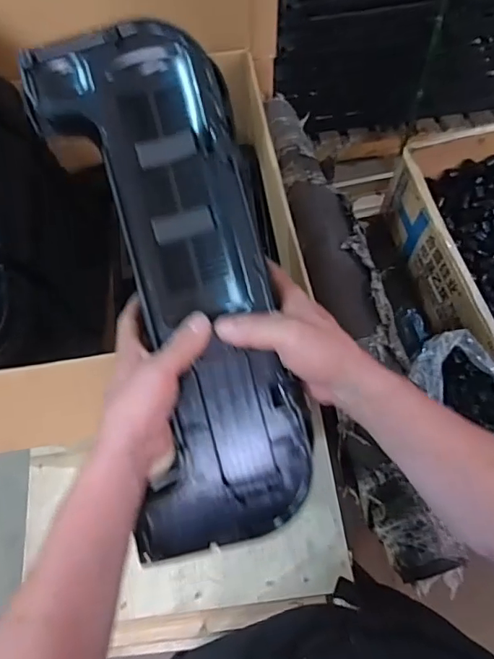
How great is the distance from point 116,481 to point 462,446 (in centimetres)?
28.9

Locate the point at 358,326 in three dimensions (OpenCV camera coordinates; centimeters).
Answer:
(17.2, -0.5, 77.7)

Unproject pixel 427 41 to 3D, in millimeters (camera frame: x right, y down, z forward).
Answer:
(587, -938, 1645)

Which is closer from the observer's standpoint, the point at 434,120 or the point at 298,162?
the point at 298,162

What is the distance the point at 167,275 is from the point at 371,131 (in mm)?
1742

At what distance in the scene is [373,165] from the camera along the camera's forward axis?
6.576 ft

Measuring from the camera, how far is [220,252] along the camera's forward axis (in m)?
0.47

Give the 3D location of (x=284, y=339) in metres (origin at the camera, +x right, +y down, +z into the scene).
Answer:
(0.033, 0.008, 0.435)

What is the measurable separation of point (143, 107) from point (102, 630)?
0.45m

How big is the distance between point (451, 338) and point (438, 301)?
15.2 cm

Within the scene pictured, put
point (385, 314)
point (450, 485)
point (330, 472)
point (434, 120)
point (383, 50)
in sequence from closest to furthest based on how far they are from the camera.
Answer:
point (450, 485)
point (385, 314)
point (330, 472)
point (383, 50)
point (434, 120)

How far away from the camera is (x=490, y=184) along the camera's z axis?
102.3cm

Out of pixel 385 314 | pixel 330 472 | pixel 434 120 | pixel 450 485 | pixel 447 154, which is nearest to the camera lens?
pixel 450 485

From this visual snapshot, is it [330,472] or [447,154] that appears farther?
[447,154]

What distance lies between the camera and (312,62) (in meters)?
2.01

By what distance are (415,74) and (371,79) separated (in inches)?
7.78

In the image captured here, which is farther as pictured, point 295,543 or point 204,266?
point 295,543

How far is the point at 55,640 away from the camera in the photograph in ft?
1.19

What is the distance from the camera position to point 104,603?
15.54 inches

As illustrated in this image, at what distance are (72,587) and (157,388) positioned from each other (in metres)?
0.16

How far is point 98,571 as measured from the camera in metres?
0.39

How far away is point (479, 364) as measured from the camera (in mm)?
774

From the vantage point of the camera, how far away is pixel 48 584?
373mm
